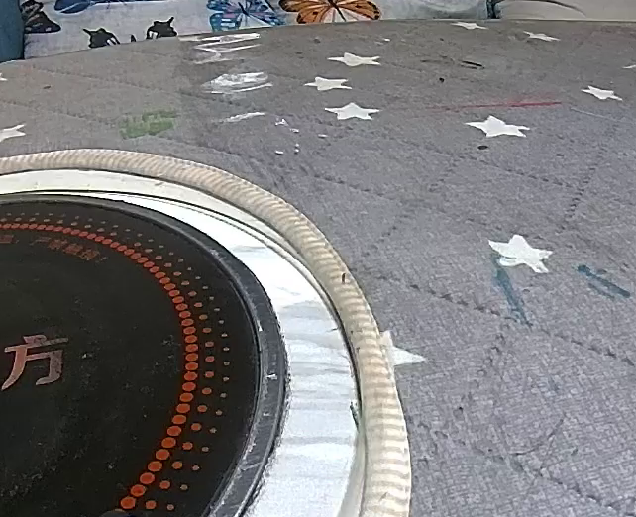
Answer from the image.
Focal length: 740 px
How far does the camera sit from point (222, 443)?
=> 179 mm
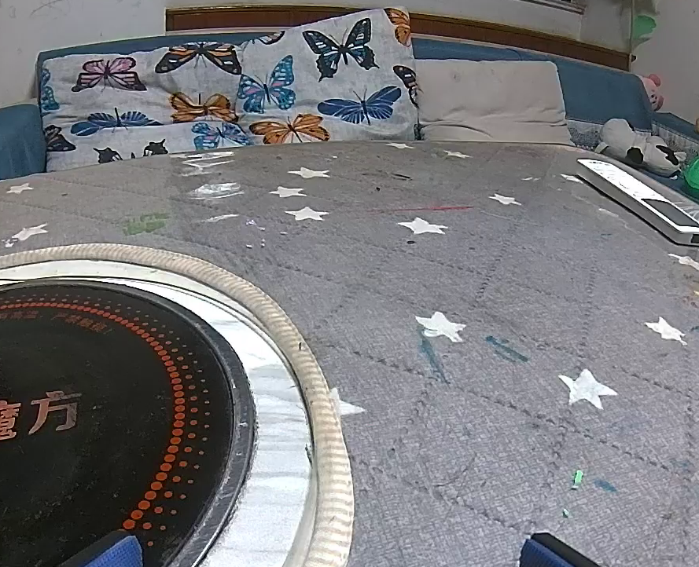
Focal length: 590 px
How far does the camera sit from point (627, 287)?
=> 310 mm
